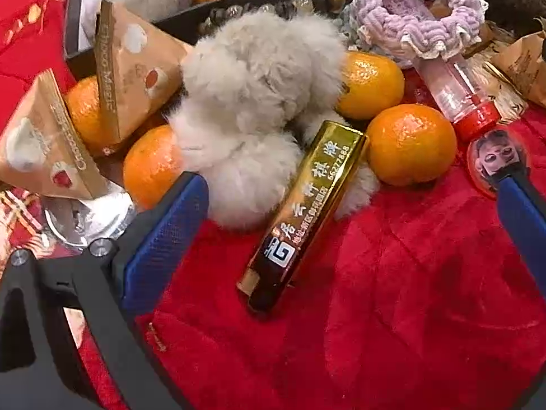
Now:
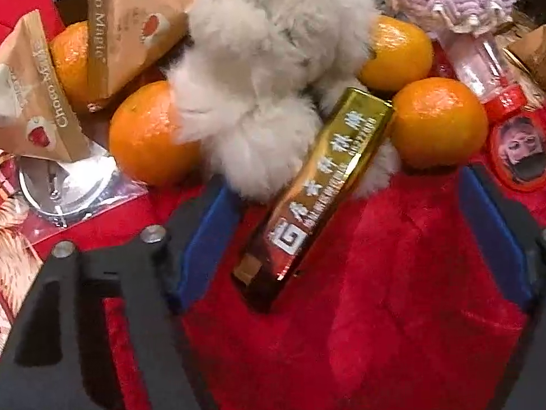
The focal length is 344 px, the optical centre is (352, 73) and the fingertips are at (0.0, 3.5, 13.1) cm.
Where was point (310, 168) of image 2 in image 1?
[295, 193]
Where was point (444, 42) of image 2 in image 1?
[418, 67]
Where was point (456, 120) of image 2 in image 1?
[423, 142]
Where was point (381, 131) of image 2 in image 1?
[355, 157]
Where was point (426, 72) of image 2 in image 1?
[398, 100]
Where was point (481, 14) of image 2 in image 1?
[448, 39]
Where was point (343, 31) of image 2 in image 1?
[315, 72]
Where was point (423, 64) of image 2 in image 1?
[393, 93]
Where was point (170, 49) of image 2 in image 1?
[170, 97]
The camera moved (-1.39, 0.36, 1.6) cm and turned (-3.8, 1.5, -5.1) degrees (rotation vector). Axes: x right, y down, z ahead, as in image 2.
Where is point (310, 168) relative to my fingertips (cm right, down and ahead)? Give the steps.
Match in image 1: (295, 193)
Lens distortion: small
With the camera's turn undone = (295, 193) rotated by (3.8, -1.5, 5.1) degrees = (278, 163)
Shift in x = 278 - 310 = -32 px
Pixels from centre = 278 - 352 = -74 px
Depth = (focal length * move right - pixels from centre * move ahead) / shift = (344 * (-1.39) - (-74) * 1.6) / (-32) = (-478.16 - (-118.4)) / (-32) = -359.76 / (-32) = 11.2 cm
Right of the camera = (x - centre x) * depth / focal length = (310 - 352) * 11.2 / 344 = -1.4 cm
Down from the camera = (y - centre y) * depth / focal length = (168 - 73) * 11.2 / 344 = 3.1 cm
From the fingertips = (right, down, depth) - fingertips = (-1.4, 3.1, 11.2) - (0.0, 3.5, 13.1) = (-1.4, -0.4, -1.9) cm
Would closing now pinch that exact spot? yes
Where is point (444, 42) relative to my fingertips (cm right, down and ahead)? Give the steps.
Match in image 1: (418, 67)
Lens distortion: small
With the camera's turn undone = (418, 67) rotated by (3.8, -1.5, 5.1) degrees = (410, 50)
Shift in x = 410 - 444 = -34 px
Pixels from centre = 410 - 352 = 58 px
Depth = (focal length * move right - pixels from centre * move ahead) / shift = (344 * (-1.39) - 58 * 1.6) / (-34) = (-478.16 - 92.8) / (-34) = -570.96 / (-34) = 16.8 cm
Right of the camera ≈ 4.7 cm
Down from the camera ≈ -1.6 cm
From the fingertips = (right, down, depth) - fingertips = (4.7, -1.6, 16.8) - (0.0, 3.5, 13.1) = (4.7, -5.1, 3.7) cm
Would closing now pinch that exact spot? no
